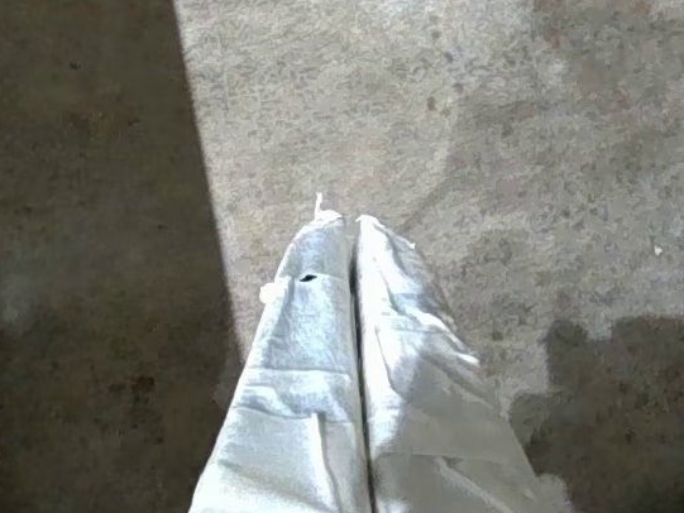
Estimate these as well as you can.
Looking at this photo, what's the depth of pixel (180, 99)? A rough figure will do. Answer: 55cm
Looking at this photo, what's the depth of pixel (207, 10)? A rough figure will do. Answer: 54cm
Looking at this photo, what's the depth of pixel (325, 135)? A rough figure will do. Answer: 55cm
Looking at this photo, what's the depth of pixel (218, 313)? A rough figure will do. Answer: 55cm
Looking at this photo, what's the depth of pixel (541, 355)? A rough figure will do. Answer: 57cm
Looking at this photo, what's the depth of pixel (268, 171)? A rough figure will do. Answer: 55cm
